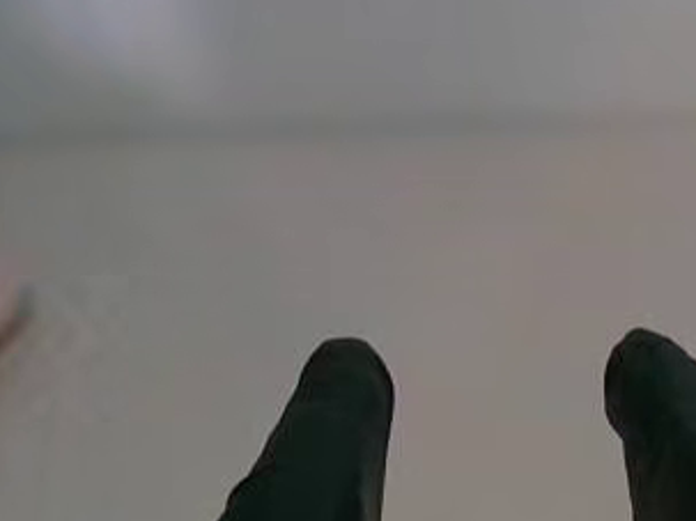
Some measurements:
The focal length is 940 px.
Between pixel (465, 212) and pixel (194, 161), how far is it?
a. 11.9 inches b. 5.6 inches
a. 11.9 inches
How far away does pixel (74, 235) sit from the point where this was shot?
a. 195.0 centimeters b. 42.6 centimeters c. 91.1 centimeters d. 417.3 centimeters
c. 91.1 centimeters
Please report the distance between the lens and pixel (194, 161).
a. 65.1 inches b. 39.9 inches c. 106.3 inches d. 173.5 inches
b. 39.9 inches
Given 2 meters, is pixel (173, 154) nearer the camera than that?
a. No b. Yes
b. Yes
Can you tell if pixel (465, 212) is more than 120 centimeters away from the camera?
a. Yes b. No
b. No
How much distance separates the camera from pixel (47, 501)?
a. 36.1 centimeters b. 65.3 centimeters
b. 65.3 centimeters
